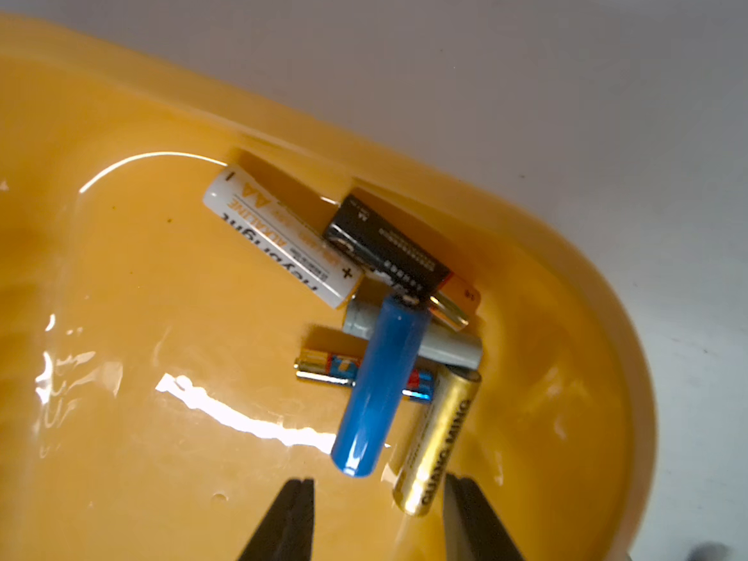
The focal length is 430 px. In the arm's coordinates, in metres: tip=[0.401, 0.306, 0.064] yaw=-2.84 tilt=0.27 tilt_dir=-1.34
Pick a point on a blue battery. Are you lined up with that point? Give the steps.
Blue battery: at (401, 324)
Going straight down, the gripper lands at: (373, 427)
Error right in the image ≈ 0.008 m
Error up in the image ≈ 0.028 m
Image right, in the arm's axes = (cos(yaw), sin(yaw)) = (cos(-2.84), sin(-2.84)) = (-0.955, -0.297)
Image up, in the arm's axes = (-sin(yaw), cos(yaw)) = (0.297, -0.955)
Move = error right × image right + error up × image up = 0.008 × (-0.955, -0.297) + 0.028 × (0.297, -0.955) = (0.001, -0.029) m
New position = tip + move = (0.401, 0.306) + (0.001, -0.029) = (0.402, 0.277) m
Length of the move = √(0.001² + (-0.029)²) = 0.029 m
Lined up (within 0.02 m)? 0.029 ≥ 0.02, so no
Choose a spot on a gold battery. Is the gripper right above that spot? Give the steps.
Gold battery: at (457, 385)
Going straight down, the gripper lands at: (373, 427)
Error right in the image ≈ 0.025 m
Error up in the image ≈ 0.007 m
Image right, in the arm's axes = (cos(yaw), sin(yaw)) = (cos(-2.84), sin(-2.84)) = (-0.955, -0.297)
Image up, in the arm's axes = (-sin(yaw), cos(yaw)) = (0.297, -0.955)
Move = error right × image right + error up × image up = 0.025 × (-0.955, -0.297) + 0.007 × (0.297, -0.955) = (-0.022, -0.014) m
New position = tip + move = (0.401, 0.306) + (-0.022, -0.014) = (0.379, 0.292) m
Length of the move = √((-0.022)² + (-0.014)²) = 0.026 m
Lined up (within 0.02 m)? 0.026 ≥ 0.02, so no
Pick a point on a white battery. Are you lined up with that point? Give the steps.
White battery: at (239, 201)
Going straight down, the gripper lands at: (373, 427)
Error right in the image ≈ -0.037 m
Error up in the image ≈ 0.060 m
Image right, in the arm's axes = (cos(yaw), sin(yaw)) = (cos(-2.84), sin(-2.84)) = (-0.955, -0.297)
Image up, in the arm's axes = (-sin(yaw), cos(yaw)) = (0.297, -0.955)
Move = error right × image right + error up × image up = -0.037 × (-0.955, -0.297) + 0.060 × (0.297, -0.955) = (0.053, -0.046) m
New position = tip + move = (0.401, 0.306) + (0.053, -0.046) = (0.454, 0.260) m
Length of the move = √(0.053² + (-0.046)²) = 0.070 m
Lined up (within 0.02 m)? 0.070 ≥ 0.02, so no
